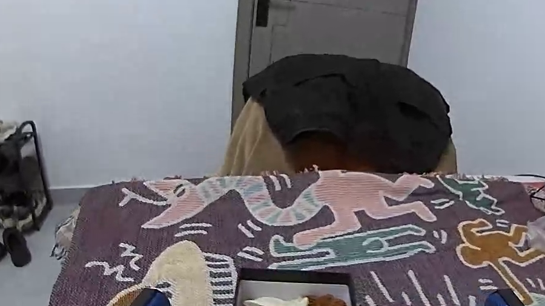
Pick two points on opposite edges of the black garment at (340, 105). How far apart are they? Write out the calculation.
True span ≈ 48.7 cm
Edges: (246, 81), (450, 134)
Span in the image = sqrt((450 - 246)^2 + (134 - 81)^2) = 211 px
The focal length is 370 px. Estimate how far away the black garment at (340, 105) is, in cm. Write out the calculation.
Distance = focal length * true span / span in the image = 370 * 48.7 / 211 = 85.4 cm
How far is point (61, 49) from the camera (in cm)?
131.0
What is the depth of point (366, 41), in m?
1.771
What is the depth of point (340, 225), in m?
0.511
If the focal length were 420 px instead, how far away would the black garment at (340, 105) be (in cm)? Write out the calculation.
Distance = focal length * true span / span in the image = 420 * 48.7 / 211 = 96.9 cm
